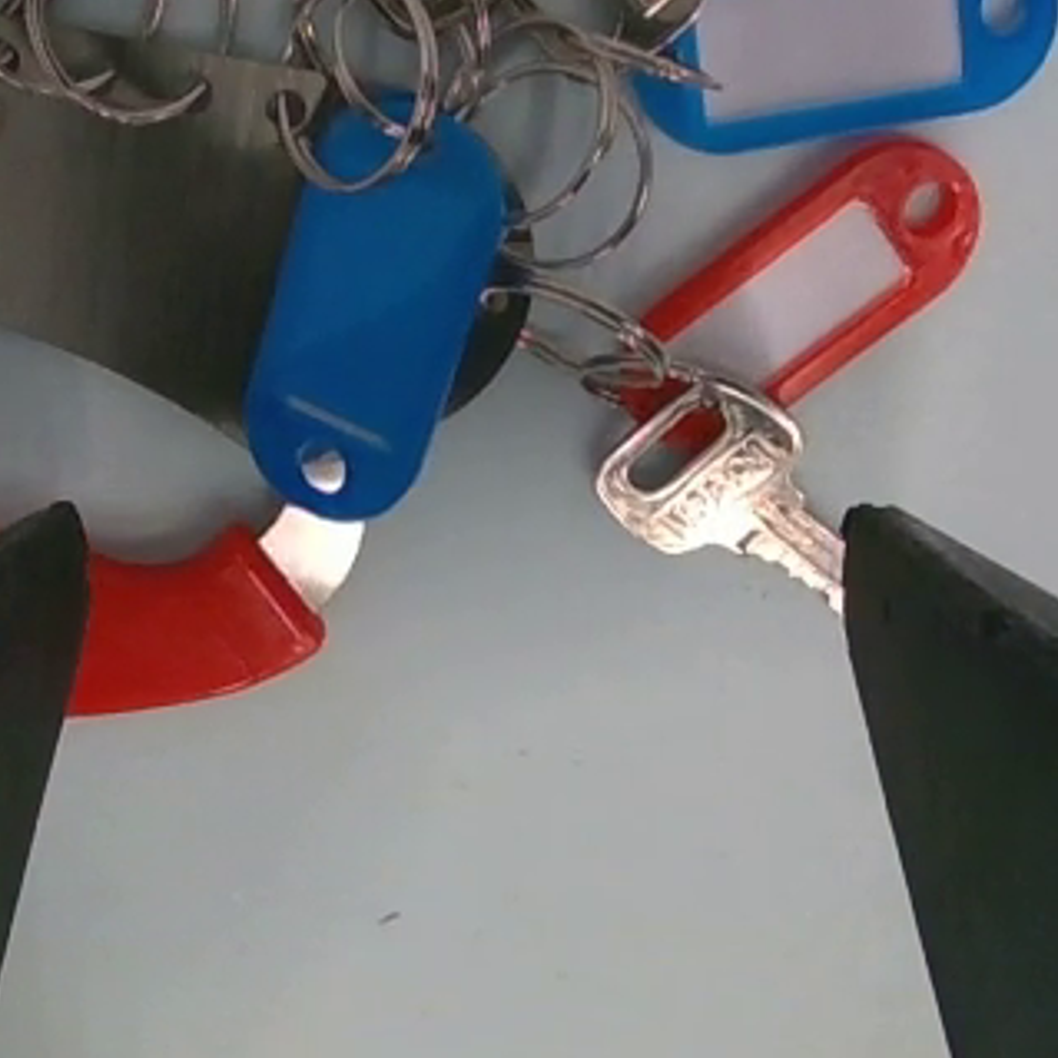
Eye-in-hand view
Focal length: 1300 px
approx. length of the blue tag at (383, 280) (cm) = 4.0
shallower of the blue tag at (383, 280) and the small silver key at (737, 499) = blue tag
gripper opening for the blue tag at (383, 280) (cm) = 2.1
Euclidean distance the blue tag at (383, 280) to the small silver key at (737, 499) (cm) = 5.9
